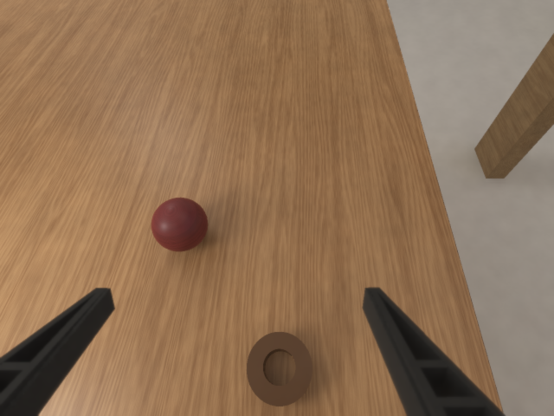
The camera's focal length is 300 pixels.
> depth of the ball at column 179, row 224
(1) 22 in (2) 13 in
(2) 13 in
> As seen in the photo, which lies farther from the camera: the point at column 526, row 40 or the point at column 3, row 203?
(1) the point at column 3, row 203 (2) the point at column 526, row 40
(2) the point at column 526, row 40
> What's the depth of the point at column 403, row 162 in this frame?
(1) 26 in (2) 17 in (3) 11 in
(2) 17 in
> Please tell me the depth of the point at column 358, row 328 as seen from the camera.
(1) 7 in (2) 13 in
(2) 13 in
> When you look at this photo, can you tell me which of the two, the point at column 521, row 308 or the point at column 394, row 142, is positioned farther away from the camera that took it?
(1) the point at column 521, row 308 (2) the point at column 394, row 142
(1) the point at column 521, row 308
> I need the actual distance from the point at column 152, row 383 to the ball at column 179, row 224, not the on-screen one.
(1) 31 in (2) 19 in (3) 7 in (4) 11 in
(3) 7 in
